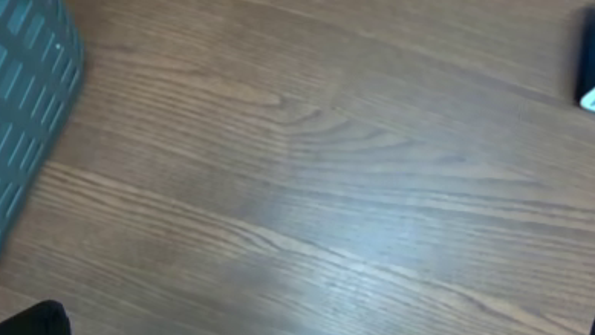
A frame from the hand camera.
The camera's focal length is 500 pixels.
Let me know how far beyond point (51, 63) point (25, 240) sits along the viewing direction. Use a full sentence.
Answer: The depth of point (25, 240) minus the depth of point (51, 63) comes out to 6.9 cm.
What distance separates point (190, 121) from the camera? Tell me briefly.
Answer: The z-distance from the camera to point (190, 121) is 46.2 cm.
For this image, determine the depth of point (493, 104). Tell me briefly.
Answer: The image puts point (493, 104) at a depth of 48.7 cm.
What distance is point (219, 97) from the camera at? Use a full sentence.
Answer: From where the picture was taken, point (219, 97) is about 46.9 cm away.
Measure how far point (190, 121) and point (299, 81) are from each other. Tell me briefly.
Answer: Point (190, 121) and point (299, 81) sit about 10.9 cm from each other.
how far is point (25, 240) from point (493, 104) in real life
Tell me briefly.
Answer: Straight-line distance, point (493, 104) to point (25, 240): 44.9 cm.
